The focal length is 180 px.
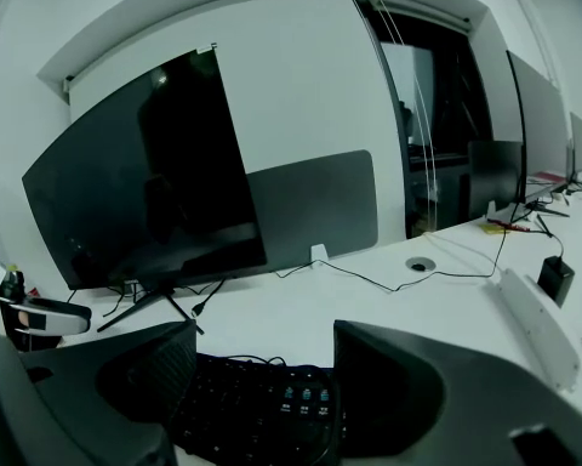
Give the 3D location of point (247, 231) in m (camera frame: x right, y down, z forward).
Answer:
(-0.069, -0.003, 0.292)

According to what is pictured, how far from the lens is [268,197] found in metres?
0.390

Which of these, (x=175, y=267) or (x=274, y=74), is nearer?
(x=175, y=267)

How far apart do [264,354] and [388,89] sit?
2.883 ft

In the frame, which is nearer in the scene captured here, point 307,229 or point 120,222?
point 120,222

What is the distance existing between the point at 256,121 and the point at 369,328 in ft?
2.077

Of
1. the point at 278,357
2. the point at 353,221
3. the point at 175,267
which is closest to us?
the point at 278,357

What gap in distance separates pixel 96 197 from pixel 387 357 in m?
0.448

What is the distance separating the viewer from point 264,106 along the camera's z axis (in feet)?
1.736

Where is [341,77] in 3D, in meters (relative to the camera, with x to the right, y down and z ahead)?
(0.191, -0.535, 0.528)

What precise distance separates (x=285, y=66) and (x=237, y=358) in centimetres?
79.7

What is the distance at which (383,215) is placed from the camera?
2.256ft

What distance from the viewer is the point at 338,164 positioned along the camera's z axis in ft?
1.272

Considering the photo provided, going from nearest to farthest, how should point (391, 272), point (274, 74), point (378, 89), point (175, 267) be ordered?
point (175, 267) < point (391, 272) < point (274, 74) < point (378, 89)

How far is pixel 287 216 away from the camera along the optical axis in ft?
1.344

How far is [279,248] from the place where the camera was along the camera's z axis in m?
0.436

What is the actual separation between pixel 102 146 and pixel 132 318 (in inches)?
15.91

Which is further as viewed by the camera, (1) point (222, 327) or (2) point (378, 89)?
(2) point (378, 89)

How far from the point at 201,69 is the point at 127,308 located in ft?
1.959

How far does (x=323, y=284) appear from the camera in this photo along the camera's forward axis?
38.8 cm

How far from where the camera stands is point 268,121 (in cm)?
54.6

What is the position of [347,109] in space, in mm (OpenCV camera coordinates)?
(203, -418, 564)

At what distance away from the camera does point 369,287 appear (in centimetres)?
35.2
